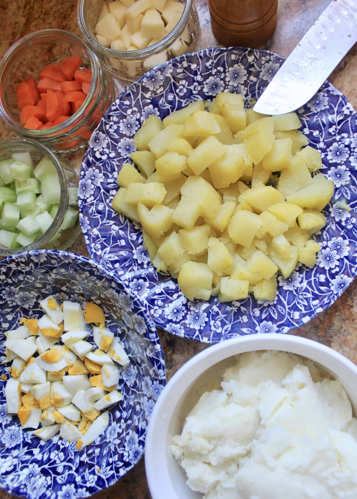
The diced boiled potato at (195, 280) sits 449 mm from the camera.
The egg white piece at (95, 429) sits 449 mm from the camera.
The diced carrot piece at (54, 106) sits 499 mm from the camera.
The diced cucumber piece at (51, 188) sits 488 mm from the camera.
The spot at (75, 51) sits 522 mm from the camera.
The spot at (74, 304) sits 470 mm from the camera.
